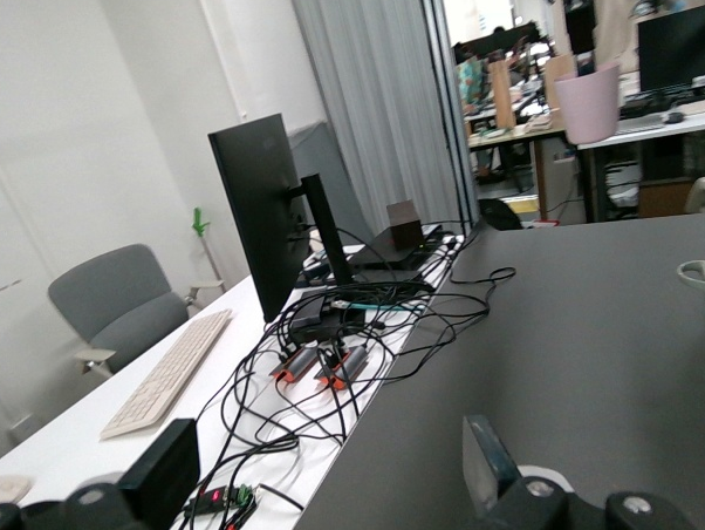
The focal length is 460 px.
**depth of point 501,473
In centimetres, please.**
11.4 centimetres or so.

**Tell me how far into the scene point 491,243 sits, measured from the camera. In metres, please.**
About 1.213 metres.

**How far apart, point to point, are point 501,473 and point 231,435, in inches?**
Around 28.3 inches.

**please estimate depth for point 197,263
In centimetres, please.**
I'd say 267.7 centimetres.

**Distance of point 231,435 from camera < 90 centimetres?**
Yes.

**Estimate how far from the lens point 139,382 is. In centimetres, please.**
Estimated at 102.2 centimetres.

